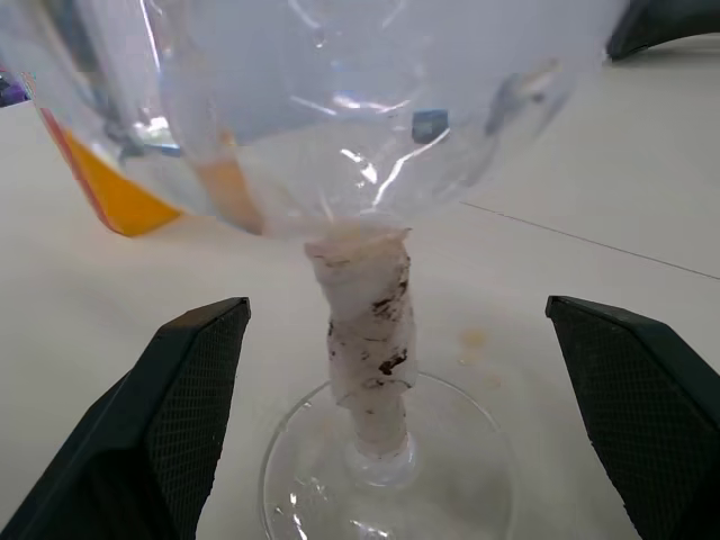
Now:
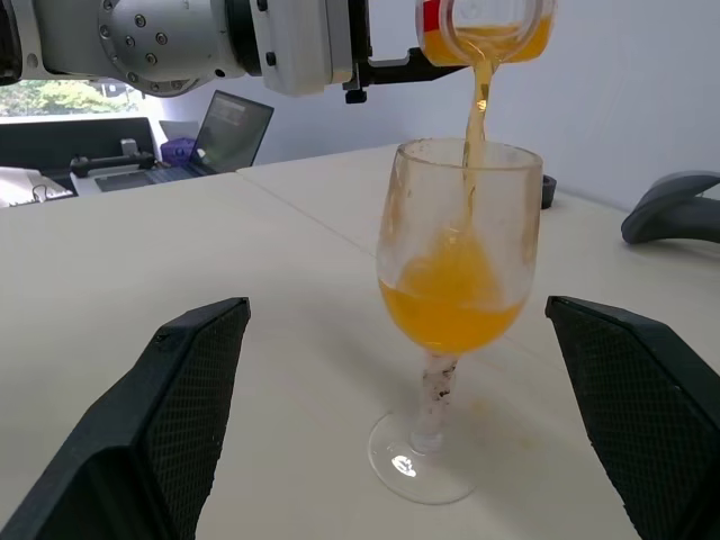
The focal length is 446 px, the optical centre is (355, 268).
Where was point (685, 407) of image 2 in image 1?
on the gripper
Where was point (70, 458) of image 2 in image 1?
on the gripper
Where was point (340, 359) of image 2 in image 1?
hidden
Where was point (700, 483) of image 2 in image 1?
on the gripper
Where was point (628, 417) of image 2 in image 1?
on the gripper
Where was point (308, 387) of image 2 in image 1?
hidden
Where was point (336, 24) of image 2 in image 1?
out of view
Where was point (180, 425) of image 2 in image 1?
on the gripper
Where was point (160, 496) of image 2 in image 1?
on the gripper
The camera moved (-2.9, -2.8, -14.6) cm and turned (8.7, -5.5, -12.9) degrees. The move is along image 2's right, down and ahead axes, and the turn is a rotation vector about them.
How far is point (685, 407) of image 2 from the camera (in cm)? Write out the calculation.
Match in image 1: it moves with the camera, so can't triangulate
Depth ≈ 6.2 cm
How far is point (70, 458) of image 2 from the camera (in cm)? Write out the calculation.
Match in image 1: it moves with the camera, so can't triangulate
Depth ≈ 5.6 cm
